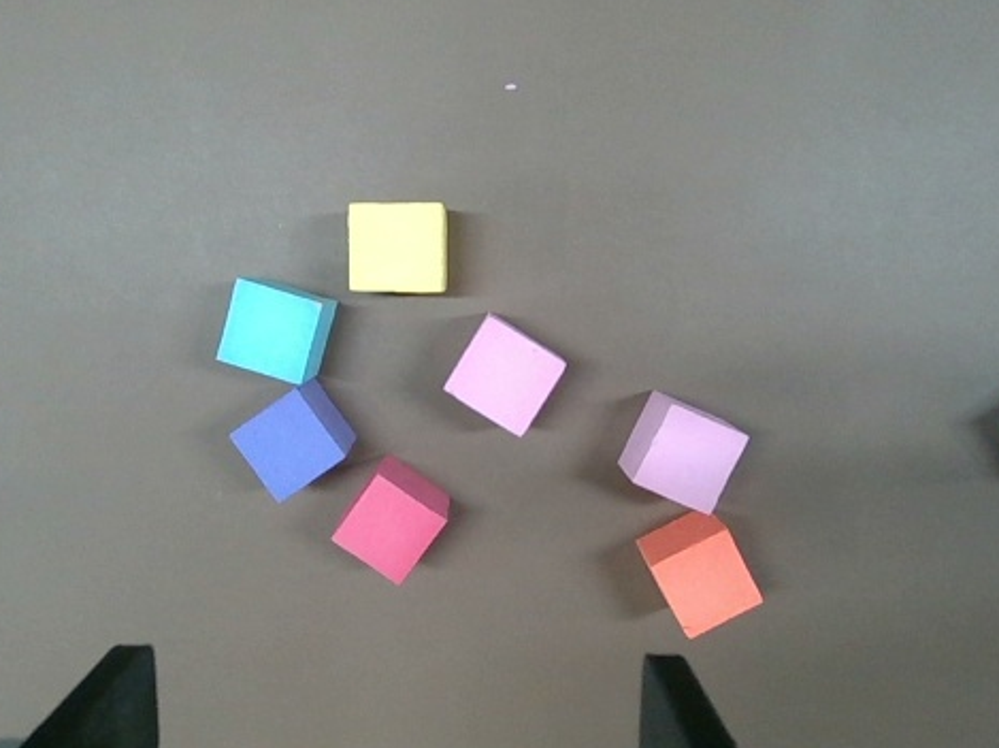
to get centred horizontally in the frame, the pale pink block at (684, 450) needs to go left.
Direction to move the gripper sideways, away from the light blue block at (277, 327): right.
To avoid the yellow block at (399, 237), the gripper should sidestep right.
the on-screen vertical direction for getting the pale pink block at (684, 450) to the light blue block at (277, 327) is up
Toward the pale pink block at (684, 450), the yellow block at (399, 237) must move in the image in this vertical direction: down.
